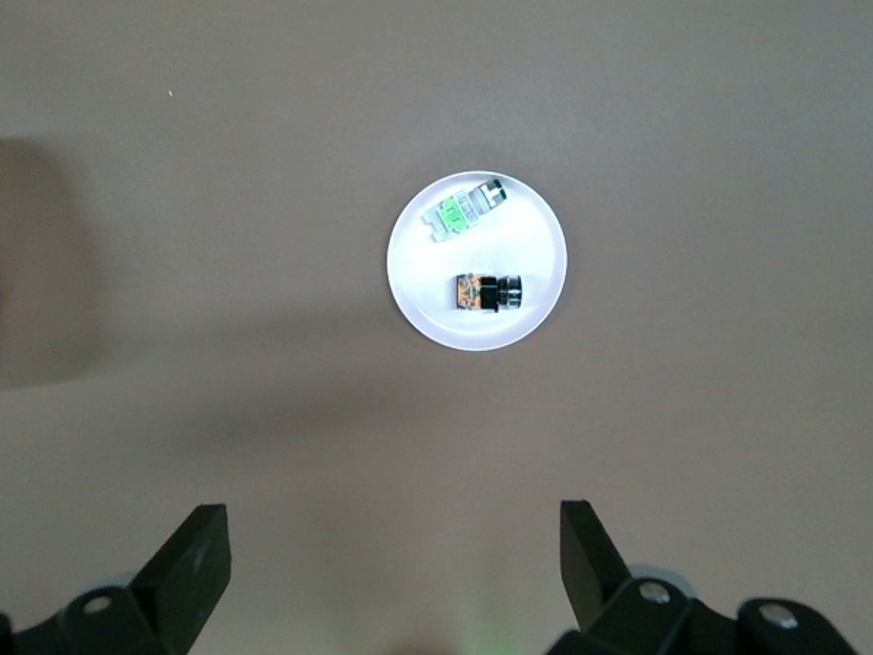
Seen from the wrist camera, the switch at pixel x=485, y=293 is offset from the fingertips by 6.9 cm to the right.
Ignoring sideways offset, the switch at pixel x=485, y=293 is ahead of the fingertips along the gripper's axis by 41.1 cm.
